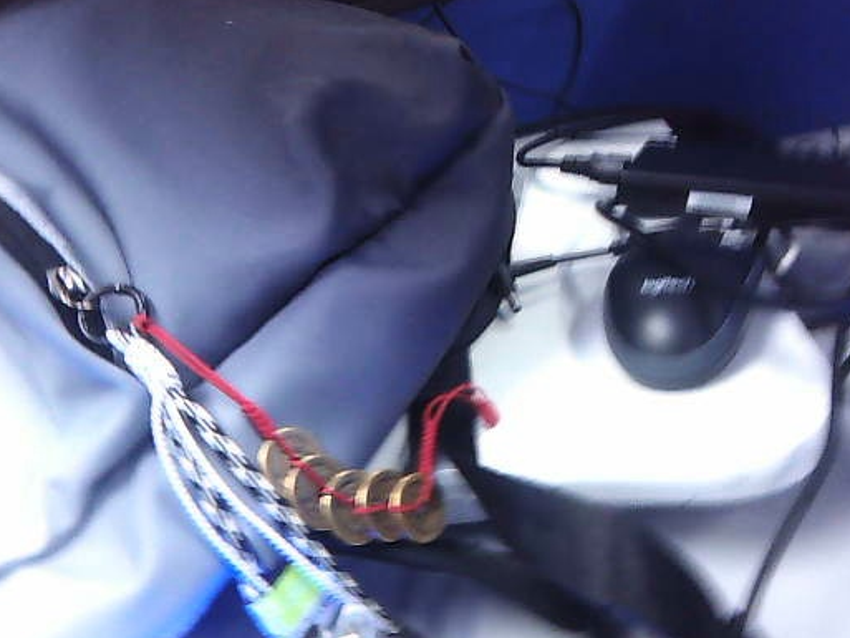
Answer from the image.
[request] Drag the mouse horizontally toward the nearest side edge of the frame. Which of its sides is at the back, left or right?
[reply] Left
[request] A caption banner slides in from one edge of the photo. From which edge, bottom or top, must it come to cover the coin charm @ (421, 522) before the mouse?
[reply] Bottom
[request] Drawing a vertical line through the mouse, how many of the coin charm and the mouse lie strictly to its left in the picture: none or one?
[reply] One
